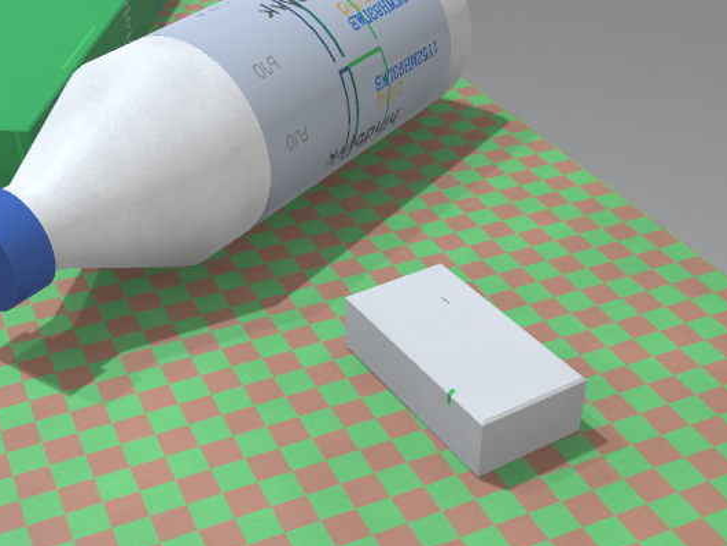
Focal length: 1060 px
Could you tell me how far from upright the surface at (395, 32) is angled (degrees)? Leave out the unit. 30
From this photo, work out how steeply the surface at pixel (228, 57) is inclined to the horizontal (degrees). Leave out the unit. 29
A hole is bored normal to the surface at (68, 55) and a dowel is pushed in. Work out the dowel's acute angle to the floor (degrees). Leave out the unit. 90
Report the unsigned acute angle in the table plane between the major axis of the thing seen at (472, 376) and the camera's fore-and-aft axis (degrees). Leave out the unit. 32
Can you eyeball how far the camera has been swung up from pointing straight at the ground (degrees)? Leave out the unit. 56
